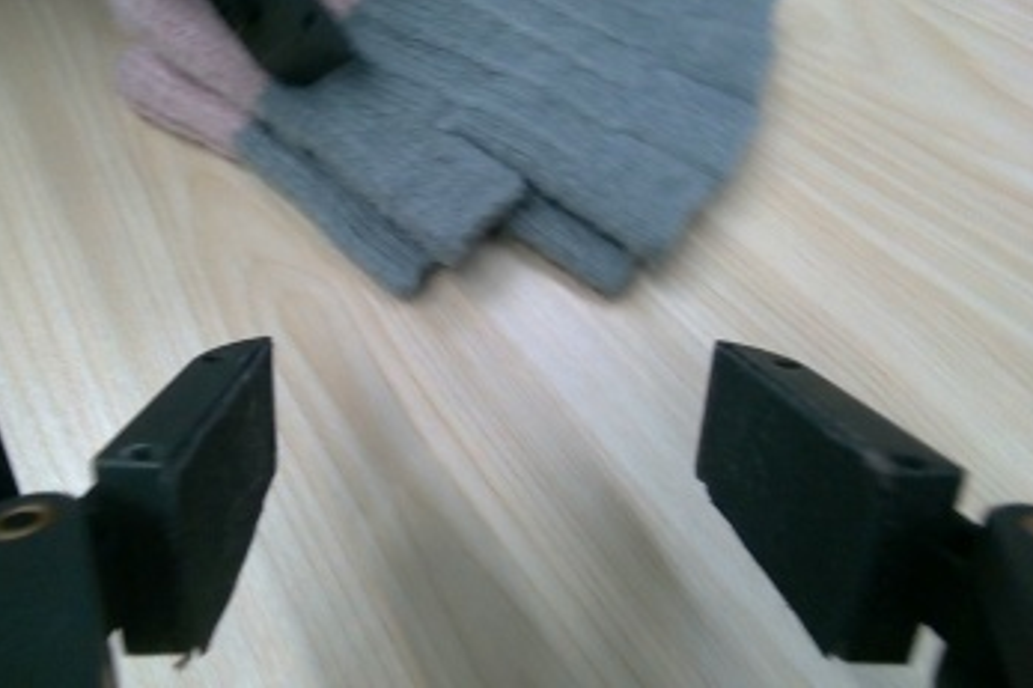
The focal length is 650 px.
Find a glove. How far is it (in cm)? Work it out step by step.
Location: (573, 120)
Opposite edges: (189, 134), (745, 134)
Span in pixels = 745 − 189 = 556 px
True span ≈ 14.5 cm
Distance from the camera = focal length × true span / span in pixels = 650 × 14.5 / 556 = 17.0 cm
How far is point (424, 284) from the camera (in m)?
0.15
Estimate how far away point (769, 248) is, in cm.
14.9
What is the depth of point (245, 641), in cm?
12.1
